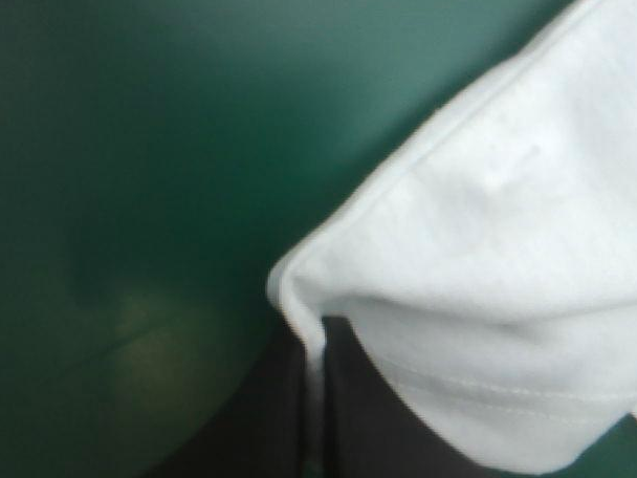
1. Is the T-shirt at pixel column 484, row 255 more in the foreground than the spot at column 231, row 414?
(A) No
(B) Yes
(A)
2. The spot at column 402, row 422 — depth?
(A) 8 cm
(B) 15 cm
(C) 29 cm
(A)
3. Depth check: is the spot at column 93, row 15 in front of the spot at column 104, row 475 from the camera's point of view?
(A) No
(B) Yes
(B)
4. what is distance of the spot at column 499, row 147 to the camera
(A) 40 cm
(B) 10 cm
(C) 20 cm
(B)
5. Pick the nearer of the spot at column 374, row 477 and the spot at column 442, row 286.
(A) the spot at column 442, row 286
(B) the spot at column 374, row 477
(B)
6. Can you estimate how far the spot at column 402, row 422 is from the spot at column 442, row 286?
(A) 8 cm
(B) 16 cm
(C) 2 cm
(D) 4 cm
(D)
